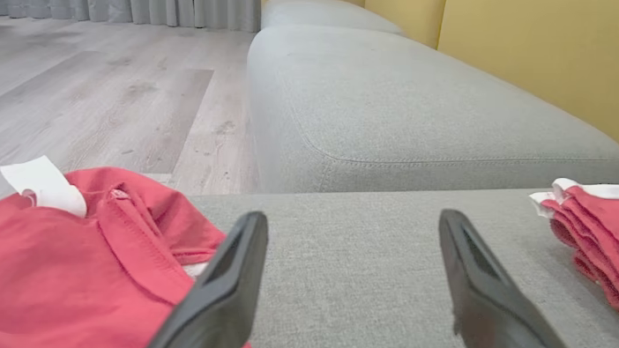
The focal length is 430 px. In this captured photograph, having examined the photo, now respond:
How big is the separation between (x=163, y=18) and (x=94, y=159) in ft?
8.20

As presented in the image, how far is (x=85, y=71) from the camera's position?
2.08 meters

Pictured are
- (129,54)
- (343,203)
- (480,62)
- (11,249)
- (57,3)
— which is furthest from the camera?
(57,3)

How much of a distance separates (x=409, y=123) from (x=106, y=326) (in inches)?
19.92

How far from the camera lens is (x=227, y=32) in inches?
132.26

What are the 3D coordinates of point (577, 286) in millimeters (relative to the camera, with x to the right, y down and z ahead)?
(168, 71, 251)

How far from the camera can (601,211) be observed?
244 mm

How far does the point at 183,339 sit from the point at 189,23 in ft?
12.14

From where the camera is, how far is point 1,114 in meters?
1.53

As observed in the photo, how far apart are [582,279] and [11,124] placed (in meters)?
1.65

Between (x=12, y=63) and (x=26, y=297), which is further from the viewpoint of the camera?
(x=12, y=63)

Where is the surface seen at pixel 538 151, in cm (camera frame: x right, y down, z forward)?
(33.1, -3.2, 59.6)

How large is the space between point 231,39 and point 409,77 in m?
2.51

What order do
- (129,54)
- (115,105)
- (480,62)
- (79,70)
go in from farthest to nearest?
(129,54) > (79,70) > (115,105) > (480,62)

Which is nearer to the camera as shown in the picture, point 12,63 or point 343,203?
point 343,203

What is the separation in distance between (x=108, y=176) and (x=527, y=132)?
1.898 ft

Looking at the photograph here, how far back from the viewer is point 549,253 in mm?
285

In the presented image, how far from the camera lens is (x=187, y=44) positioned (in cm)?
281.6

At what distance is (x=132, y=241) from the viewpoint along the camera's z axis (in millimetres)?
224

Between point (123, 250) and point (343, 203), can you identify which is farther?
point (343, 203)

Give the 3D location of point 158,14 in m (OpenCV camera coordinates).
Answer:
(-1.133, -1.206, 3.403)

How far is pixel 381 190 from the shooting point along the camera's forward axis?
1.783 ft

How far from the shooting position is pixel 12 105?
1598 mm
